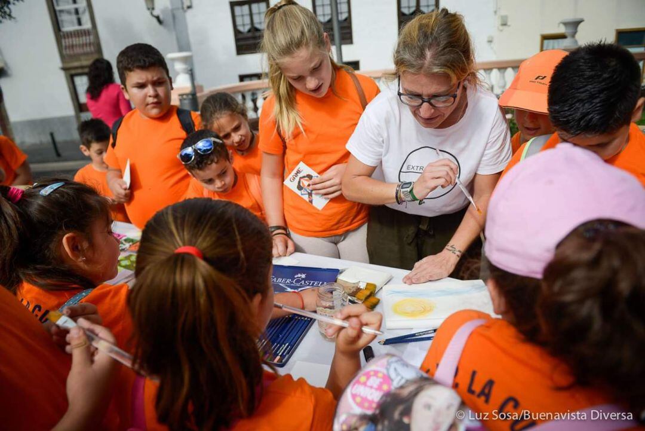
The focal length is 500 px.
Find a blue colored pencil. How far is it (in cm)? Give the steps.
Position in the image: (408, 336)
Edge pixels: (378, 342), (436, 330)
Size in the image = √((436 - 378)² + (342 - 330)²) = 59 px
True size ≈ 12.8 cm
Distance = focal length · true size / size in the image = 500 · 12.8 / 59 = 108.5 cm
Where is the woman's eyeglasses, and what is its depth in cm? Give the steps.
Position in the image: (428, 100)
Edge pixels: (398, 97), (456, 99)
Size in the image = √((456 - 398)² + (99 - 97)²) = 58 px
True size ≈ 13.8 cm
Distance = focal length · true size / size in the image = 500 · 13.8 / 58 = 119.0 cm
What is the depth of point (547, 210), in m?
0.65
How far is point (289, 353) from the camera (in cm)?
108.8
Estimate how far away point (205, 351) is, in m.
0.73
